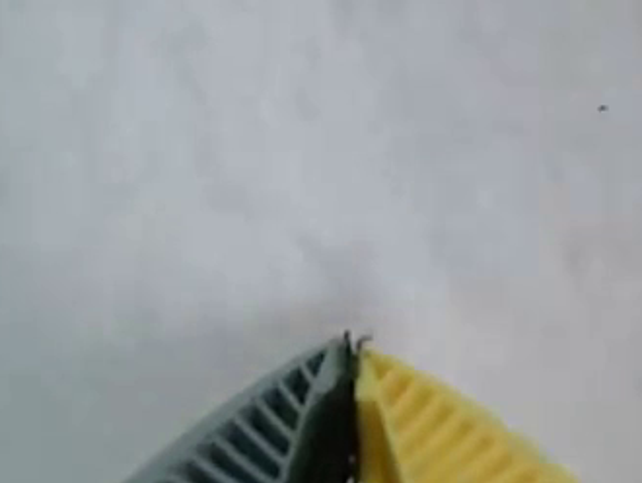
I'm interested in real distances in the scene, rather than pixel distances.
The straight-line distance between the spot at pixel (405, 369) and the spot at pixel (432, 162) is 1.3 inches.
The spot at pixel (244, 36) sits 5.4 inches from the camera.
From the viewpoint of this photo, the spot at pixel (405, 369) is 4.7 inches away.
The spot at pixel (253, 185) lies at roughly 5.4 inches from the camera.
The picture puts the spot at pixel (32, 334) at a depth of 5.5 inches.
